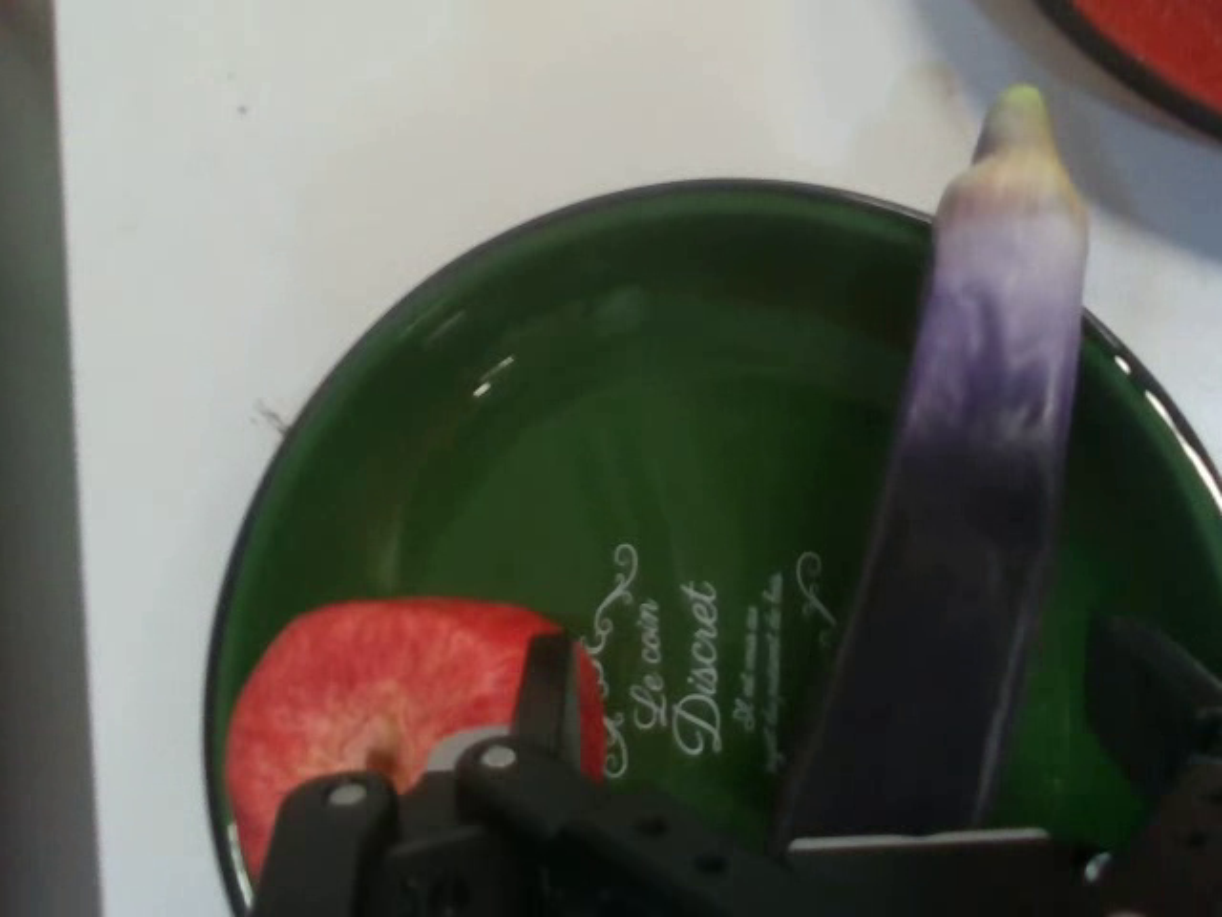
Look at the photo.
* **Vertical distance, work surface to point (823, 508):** 0.0 cm.
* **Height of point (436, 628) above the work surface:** 6.3 cm.
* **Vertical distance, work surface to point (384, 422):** 2.1 cm.
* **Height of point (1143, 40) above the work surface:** 3.0 cm.
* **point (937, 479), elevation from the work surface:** 5.5 cm.
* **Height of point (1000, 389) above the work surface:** 5.5 cm.
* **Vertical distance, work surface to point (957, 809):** 4.7 cm.
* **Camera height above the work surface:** 26.7 cm.
